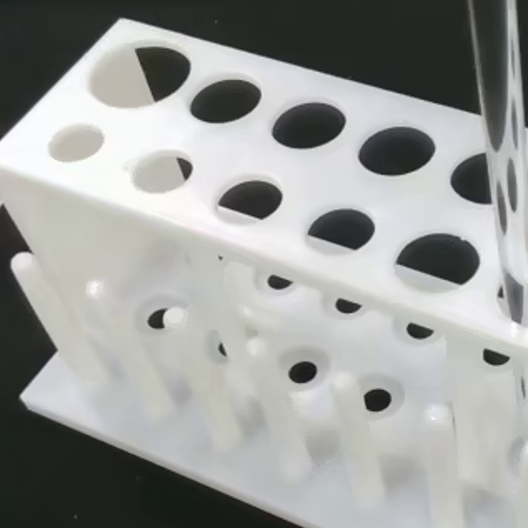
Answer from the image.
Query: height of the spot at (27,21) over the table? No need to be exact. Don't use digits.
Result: Zero centimetres
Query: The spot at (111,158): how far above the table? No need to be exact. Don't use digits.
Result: Nine centimetres
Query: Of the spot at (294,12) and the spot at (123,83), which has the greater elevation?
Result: The spot at (123,83)
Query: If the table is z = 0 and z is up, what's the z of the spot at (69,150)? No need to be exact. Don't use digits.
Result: Eight centimetres
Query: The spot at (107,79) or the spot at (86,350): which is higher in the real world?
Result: The spot at (107,79)
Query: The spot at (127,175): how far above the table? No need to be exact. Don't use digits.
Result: Nine centimetres
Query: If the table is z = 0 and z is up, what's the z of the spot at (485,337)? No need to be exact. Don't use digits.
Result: Nine centimetres
